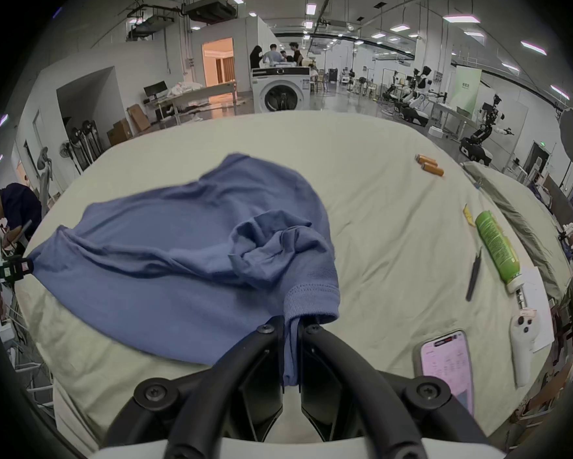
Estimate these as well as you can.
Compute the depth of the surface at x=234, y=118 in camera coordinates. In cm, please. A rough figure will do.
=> 78 centimeters
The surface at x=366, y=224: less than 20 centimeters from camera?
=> no
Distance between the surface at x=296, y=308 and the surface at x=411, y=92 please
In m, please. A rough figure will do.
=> 5.59 meters
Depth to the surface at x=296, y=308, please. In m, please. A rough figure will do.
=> 0.13 meters
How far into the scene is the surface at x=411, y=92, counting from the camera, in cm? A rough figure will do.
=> 313 centimeters
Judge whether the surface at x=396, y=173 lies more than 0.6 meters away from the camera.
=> no
